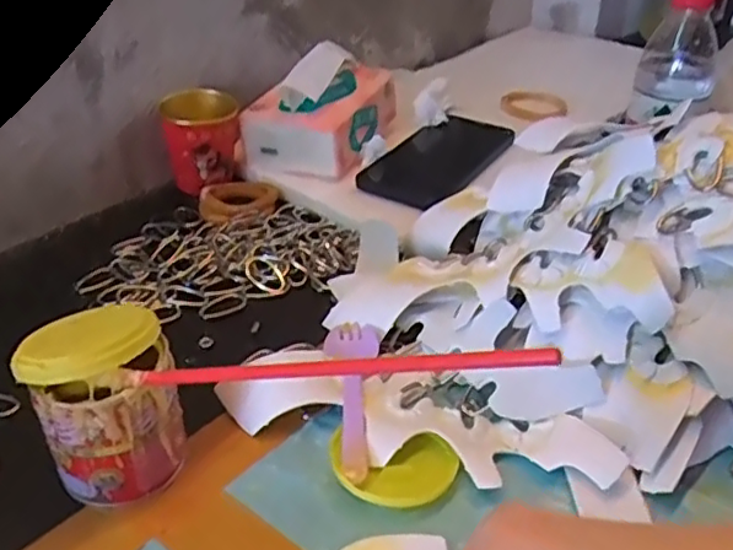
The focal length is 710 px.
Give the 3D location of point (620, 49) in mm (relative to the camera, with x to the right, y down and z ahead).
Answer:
(328, -291, 914)

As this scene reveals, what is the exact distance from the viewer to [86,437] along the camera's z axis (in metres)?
0.323

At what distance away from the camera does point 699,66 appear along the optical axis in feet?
1.925

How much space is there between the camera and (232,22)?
0.639m

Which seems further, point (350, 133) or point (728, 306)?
point (350, 133)

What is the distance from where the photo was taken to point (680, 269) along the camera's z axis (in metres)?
0.384

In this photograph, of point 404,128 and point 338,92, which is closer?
point 338,92

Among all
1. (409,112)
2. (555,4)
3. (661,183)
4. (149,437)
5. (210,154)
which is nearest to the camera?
(149,437)

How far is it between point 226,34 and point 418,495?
1.512ft

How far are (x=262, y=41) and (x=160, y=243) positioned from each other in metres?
0.237

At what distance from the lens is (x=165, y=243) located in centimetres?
55.1

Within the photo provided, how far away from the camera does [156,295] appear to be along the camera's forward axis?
0.497 m

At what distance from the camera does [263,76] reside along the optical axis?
683 mm

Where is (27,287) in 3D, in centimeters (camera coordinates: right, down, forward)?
(-24.5, 0.9, 51.3)

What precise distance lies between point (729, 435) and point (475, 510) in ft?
0.488

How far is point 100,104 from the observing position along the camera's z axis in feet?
1.866

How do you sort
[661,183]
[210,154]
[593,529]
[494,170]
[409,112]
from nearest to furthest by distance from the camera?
[593,529] → [661,183] → [494,170] → [210,154] → [409,112]

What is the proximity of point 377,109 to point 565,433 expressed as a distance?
0.377 meters

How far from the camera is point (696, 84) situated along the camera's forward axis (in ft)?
1.899

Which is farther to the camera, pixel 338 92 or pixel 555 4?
pixel 555 4

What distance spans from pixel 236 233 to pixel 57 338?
0.237 m

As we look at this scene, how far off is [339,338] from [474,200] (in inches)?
6.55

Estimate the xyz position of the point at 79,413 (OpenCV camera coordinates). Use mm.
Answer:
(-129, 62, 317)
